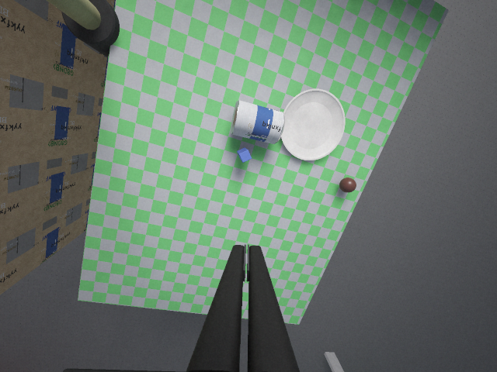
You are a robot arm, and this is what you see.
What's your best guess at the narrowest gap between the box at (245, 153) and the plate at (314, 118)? Approximately 93 mm.
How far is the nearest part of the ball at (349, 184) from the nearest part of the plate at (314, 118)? Approximately 86 mm.
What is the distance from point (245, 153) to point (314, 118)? Approximately 211 mm.
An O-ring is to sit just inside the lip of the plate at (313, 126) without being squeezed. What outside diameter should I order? Approximately 165 mm.
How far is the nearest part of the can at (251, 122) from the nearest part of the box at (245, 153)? Approximately 24 mm.
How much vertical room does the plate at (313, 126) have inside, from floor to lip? Approximately 9 mm.
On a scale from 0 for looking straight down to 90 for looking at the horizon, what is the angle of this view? Approximately 18 degrees.
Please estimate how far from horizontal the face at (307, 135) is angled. Approximately 0 degrees.
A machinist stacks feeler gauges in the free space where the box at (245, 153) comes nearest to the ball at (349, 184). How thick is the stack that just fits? Approximately 270 mm.
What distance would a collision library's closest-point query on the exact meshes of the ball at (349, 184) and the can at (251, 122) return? Approximately 226 mm.
